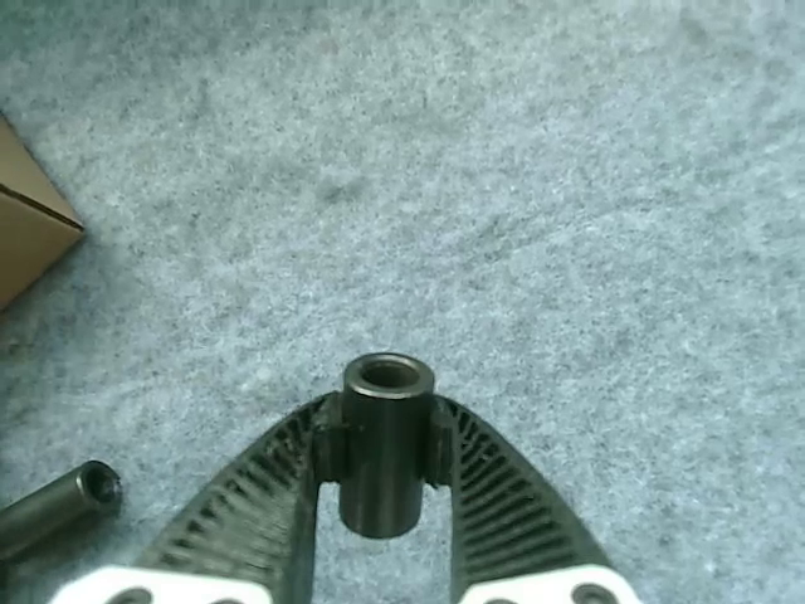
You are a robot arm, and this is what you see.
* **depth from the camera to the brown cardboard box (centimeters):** 19
